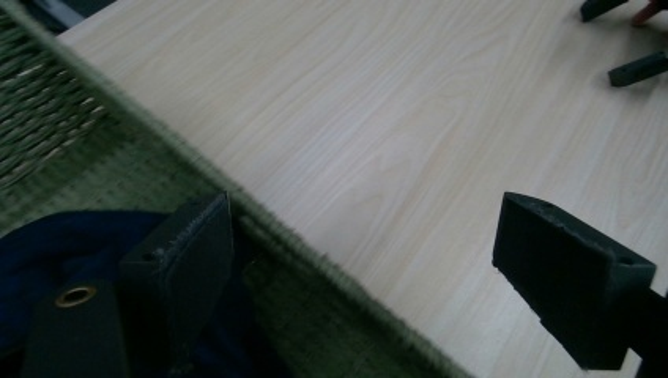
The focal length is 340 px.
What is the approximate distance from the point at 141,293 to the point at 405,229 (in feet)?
0.742

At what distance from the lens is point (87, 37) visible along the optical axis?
0.355 metres

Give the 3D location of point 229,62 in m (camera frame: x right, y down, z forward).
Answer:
(-0.105, -0.127, 0.341)

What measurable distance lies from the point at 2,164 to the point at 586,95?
50.8 cm

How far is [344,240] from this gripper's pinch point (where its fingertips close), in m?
0.154

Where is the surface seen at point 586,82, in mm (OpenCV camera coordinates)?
(253, -107, 340)

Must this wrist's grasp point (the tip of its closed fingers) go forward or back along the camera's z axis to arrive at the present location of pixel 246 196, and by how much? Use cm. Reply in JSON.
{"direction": "forward", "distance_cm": 3.4}

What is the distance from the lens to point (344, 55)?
13.63 inches

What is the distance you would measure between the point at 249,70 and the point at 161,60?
0.091 metres

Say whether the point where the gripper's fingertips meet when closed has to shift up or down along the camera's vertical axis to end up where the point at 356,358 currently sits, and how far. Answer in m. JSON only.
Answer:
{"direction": "down", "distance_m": 0.102}

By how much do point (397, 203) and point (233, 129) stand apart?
6.21 inches

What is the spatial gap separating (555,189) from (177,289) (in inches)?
12.21

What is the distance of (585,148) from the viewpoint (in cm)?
30.6

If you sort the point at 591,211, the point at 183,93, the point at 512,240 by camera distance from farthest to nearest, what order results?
the point at 183,93
the point at 591,211
the point at 512,240

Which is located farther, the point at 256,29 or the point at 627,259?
the point at 256,29

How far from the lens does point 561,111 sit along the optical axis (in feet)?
1.061

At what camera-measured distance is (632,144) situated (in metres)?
0.309

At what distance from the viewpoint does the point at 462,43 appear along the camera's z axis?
0.359m

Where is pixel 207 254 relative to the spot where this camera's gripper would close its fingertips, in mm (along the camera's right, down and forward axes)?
(-39, 7, -35)

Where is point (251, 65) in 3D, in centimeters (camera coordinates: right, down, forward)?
(-8.2, -12.3, 33.9)

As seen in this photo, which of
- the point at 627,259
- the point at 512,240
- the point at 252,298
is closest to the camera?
the point at 627,259

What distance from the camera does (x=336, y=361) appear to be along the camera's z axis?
0.221 m

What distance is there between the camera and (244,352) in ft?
0.697

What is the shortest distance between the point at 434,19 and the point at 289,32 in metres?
0.159

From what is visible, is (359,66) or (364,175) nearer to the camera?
(364,175)

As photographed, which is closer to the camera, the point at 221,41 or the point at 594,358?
the point at 594,358

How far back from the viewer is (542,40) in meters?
0.365
